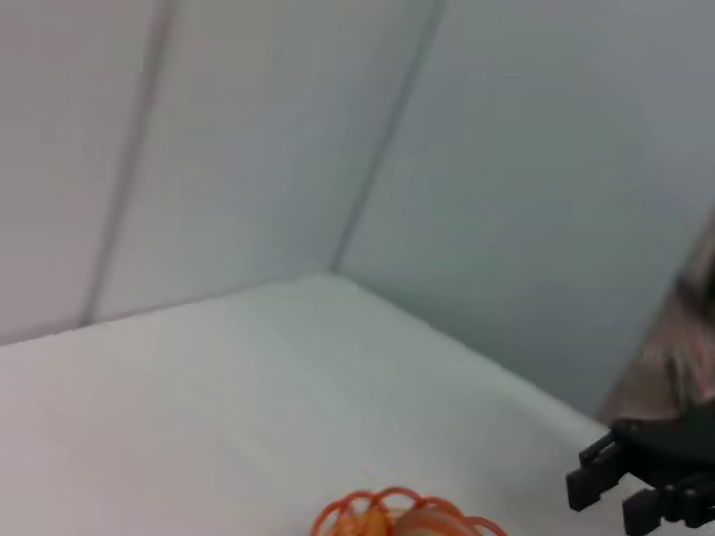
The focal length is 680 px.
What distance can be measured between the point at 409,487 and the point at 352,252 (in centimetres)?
43.2

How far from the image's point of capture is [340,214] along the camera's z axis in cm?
79.4

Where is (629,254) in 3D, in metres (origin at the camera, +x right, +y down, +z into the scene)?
(0.313, -0.019, 0.768)

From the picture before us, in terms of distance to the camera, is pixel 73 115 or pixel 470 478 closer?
pixel 73 115

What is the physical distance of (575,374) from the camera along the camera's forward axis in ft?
2.699

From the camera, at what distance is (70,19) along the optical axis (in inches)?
14.75

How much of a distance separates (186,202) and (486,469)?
1.025 feet

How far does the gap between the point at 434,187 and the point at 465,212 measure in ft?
0.158

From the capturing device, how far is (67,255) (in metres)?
0.449

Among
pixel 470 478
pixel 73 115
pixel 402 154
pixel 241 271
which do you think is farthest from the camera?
pixel 402 154

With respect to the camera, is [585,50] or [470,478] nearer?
[470,478]

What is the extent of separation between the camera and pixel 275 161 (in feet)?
2.015

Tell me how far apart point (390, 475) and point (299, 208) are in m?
0.317

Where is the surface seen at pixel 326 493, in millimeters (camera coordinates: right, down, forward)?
(-14, 138, 423)

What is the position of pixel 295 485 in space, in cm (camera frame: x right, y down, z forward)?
(-3.3, 13.1, 41.7)

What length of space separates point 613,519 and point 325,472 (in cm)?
25.7

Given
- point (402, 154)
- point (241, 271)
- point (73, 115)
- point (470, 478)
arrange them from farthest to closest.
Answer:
point (402, 154) → point (241, 271) → point (470, 478) → point (73, 115)

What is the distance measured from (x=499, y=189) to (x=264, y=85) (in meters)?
0.347

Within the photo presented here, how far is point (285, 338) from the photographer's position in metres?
0.602

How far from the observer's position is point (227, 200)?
57.4 cm

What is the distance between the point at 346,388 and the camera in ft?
1.844

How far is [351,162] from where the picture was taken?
2.469ft
